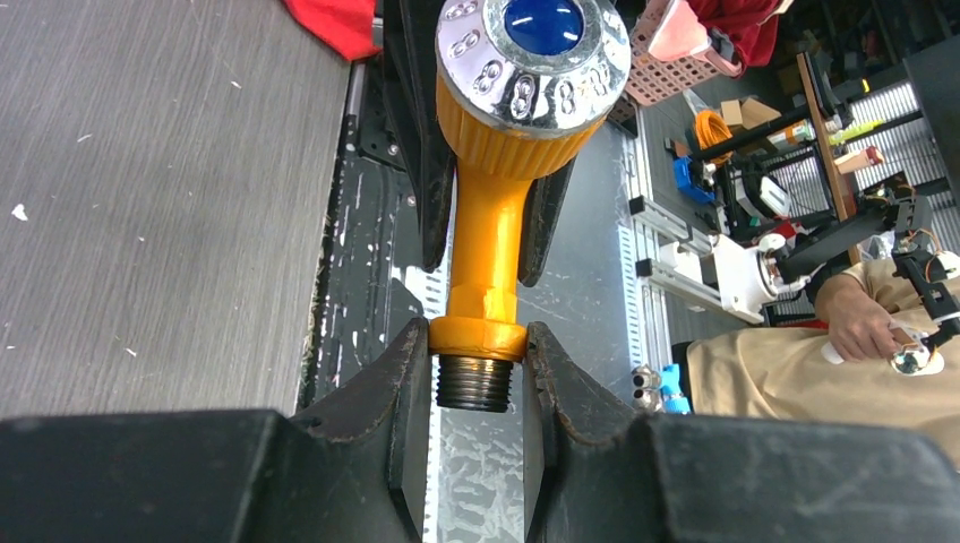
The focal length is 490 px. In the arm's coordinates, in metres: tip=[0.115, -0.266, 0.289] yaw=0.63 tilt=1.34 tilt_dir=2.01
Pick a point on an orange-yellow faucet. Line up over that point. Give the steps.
Orange-yellow faucet: at (531, 53)
Where the gripper would land: (228, 416)
Gap right in the picture ≈ -0.035 m (measured in the arm's xy plane; from this camera angle, the point appears right of the landing spot)
Gap up in the picture ≈ 0.037 m
Picture right, in the arm's axes = (cos(yaw), sin(yaw)) = (cos(0.63), sin(0.63)) = (0.808, 0.589)
Picture up, in the arm's axes = (-sin(yaw), cos(yaw)) = (-0.589, 0.808)
Move = gap right × picture right + gap up × picture up = -0.035 × (0.808, 0.589) + 0.037 × (-0.589, 0.808) = (-0.050, 0.009) m
New position = tip + move = (0.115, -0.266) + (-0.050, 0.009) = (0.065, -0.257) m
Length of the move = √((-0.050)² + 0.009²) = 0.051 m
Lined up before the move (within 0.02 m)? 0.051 ≥ 0.02, so no
